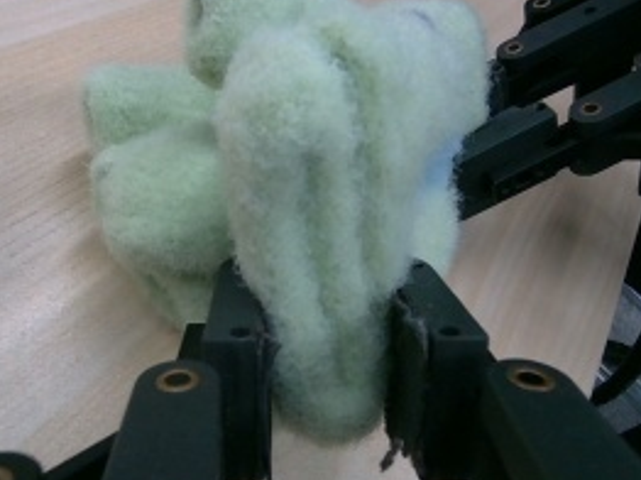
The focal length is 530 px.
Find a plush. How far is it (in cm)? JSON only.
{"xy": [277, 145], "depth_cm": 7.2}
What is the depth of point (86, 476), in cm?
6.5
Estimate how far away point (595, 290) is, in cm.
20.2
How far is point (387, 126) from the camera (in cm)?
7.8
